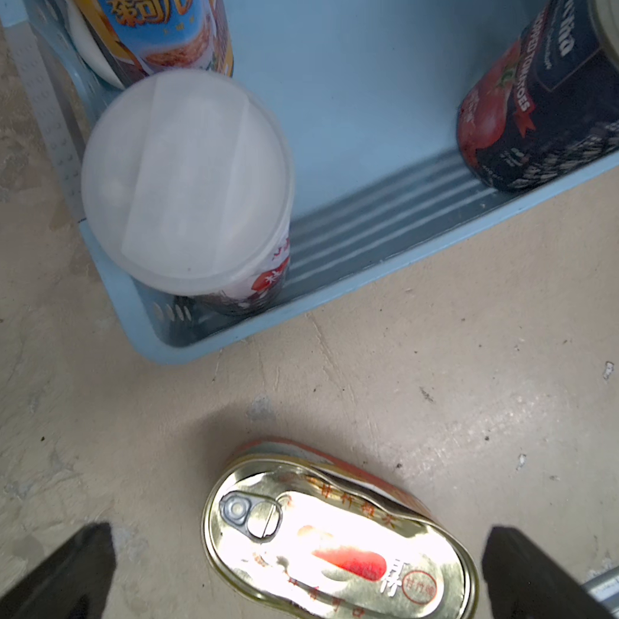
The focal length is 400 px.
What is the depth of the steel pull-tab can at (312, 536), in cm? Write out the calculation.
True size ≈ 14.6 cm
Endpoints: (213, 489), (473, 613)
Size in the image = √((473 − 213)² + (613 − 489)²) = 288 px
Distance from the camera = focal length × true size ÷ size in the image = 400 × 14.6 ÷ 288 = 20.3 cm
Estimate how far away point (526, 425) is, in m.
0.251
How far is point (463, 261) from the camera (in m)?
0.251
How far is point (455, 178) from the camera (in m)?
0.250
